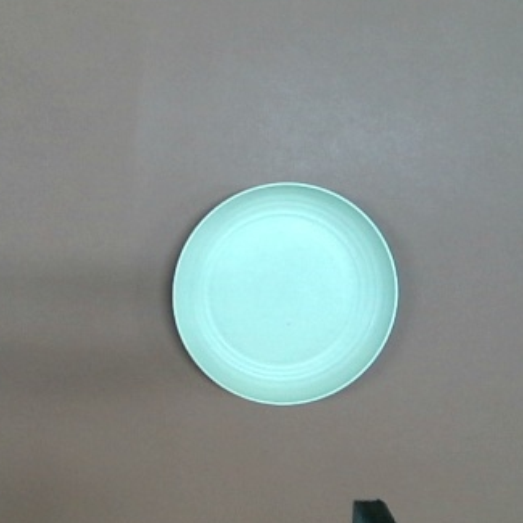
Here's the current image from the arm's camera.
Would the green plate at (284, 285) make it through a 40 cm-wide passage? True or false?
True.
